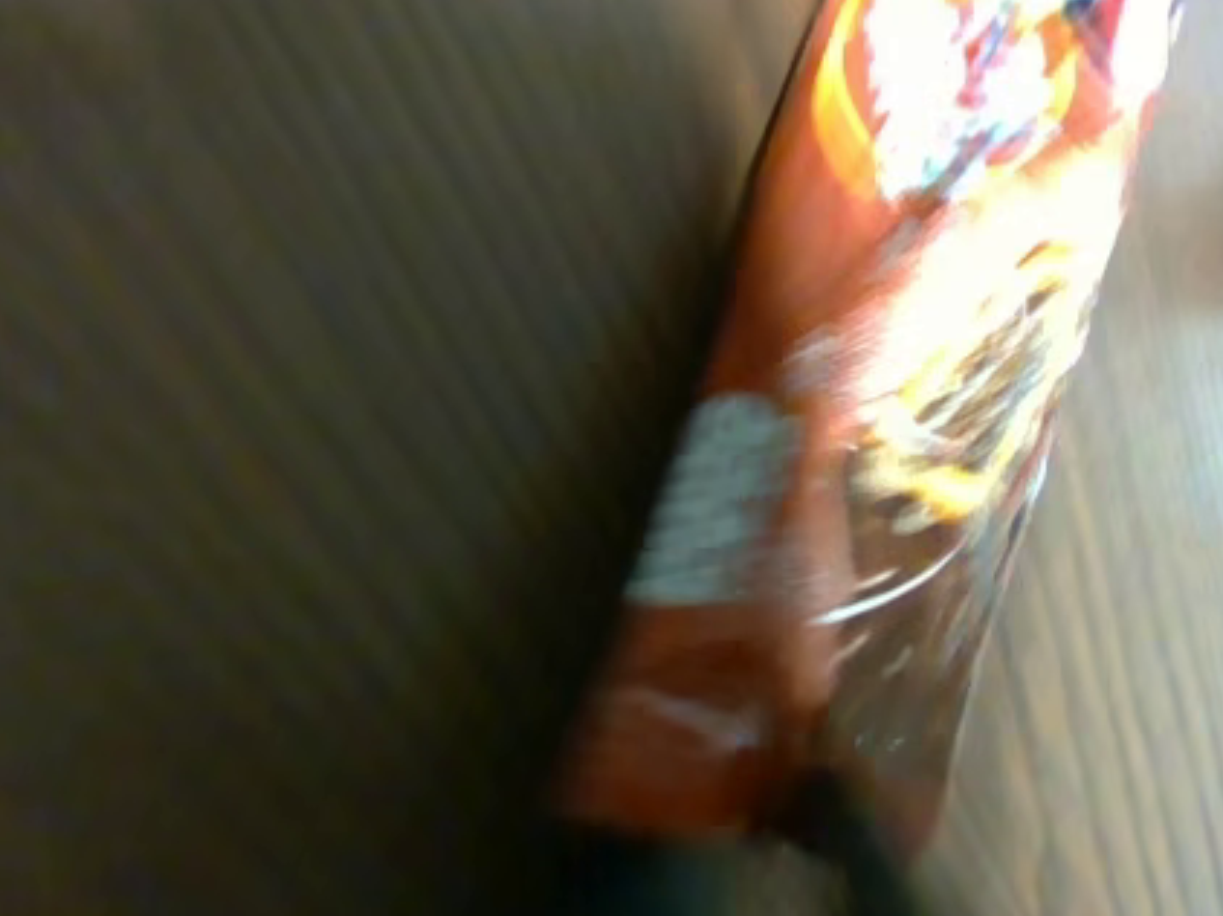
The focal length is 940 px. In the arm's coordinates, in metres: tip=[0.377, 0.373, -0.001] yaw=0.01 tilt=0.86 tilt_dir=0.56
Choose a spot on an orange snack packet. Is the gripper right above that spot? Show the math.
Orange snack packet: pixel (931, 221)
Going straight down, the gripper lands at: (725, 854)
Offset right in the image ≈ 0.013 m
Offset up in the image ≈ 0.064 m
Image right, in the arm's axes = (cos(yaw), sin(yaw)) = (cos(0.01), sin(0.01)) = (1.000, 0.010)
Image up, in the arm's axes = (-sin(yaw), cos(yaw)) = (-0.010, 1.000)
Move = offset right × image right + offset up × image up = 0.013 × (1.000, 0.010) + 0.064 × (-0.010, 1.000) = (0.012, 0.064) m
New position = tip + move = (0.377, 0.373) + (0.012, 0.064) = (0.389, 0.437) m
Length of the move = √(0.012² + 0.064²) = 0.065 m
Lined up (within 0.02 m)? 0.065 ≥ 0.02, so no
